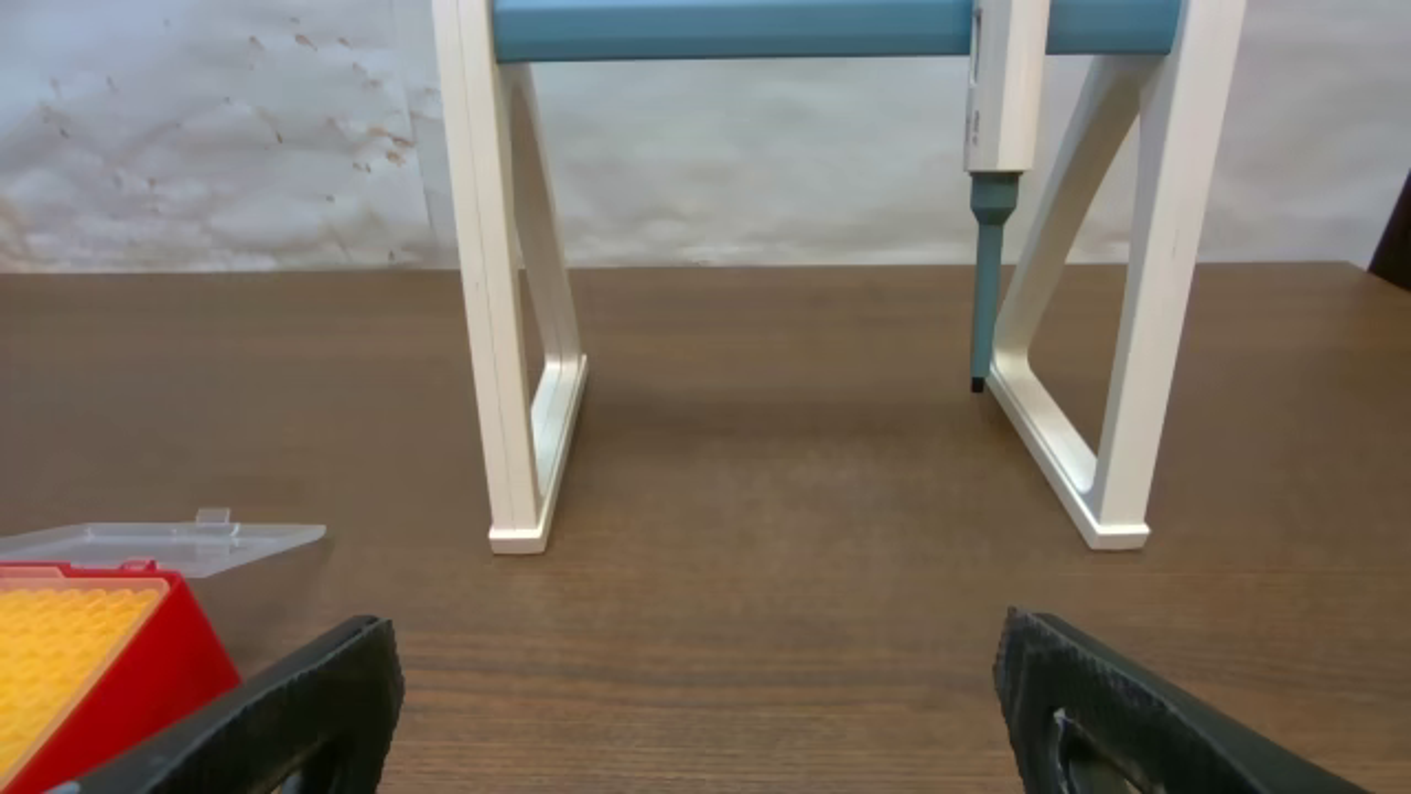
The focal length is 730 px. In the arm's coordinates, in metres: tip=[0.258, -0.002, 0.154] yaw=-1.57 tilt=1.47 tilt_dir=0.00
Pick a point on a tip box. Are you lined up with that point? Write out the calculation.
Tip box: pixel (91, 629)
Spot straight below the gripper: below the picture
Error right in the picture ≈ -0.211 m
Error up in the picture ≈ 0.090 m
Picture right, in the arm's axes = (cos(yaw), sin(yaw)) = (cos(-1.57), sin(-1.57)) = (0.001, -1.000)
Picture up, in the arm's axes = (-sin(yaw), cos(yaw)) = (1.000, 0.001)
Move = error right * picture right + error up * picture up = -0.211 * (0.001, -1.000) + 0.090 * (1.000, 0.001) = (0.090, 0.211) m
New position = tip + move = (0.258, -0.002) + (0.090, 0.211) = (0.348, 0.209) m
Length of the move = sqrt(0.090^2 + 0.211^2) = 0.229 m
Lined up (within 0.02 m)? 0.229 >= 0.02, so no
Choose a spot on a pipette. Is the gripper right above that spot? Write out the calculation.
Pipette: pixel (1004, 133)
Spot straight below the gripper: below the picture
Error right in the picture ≈ 0.104 m
Error up in the picture ≈ 0.203 m
Picture right, in the arm's axes = (cos(yaw), sin(yaw)) = (cos(-1.57), sin(-1.57)) = (0.001, -1.000)
Picture up, in the arm's axes = (-sin(yaw), cos(yaw)) = (1.000, 0.001)
Move = error right * picture right + error up * picture up = 0.104 * (0.001, -1.000) + 0.203 * (1.000, 0.001) = (0.203, -0.104) m
New position = tip + move = (0.258, -0.002) + (0.203, -0.104) = (0.461, -0.106) m
Length of the move = sqrt(0.203^2 + (-0.104)^2) = 0.228 m
Lined up (within 0.02 m)? 0.228 >= 0.02, so no
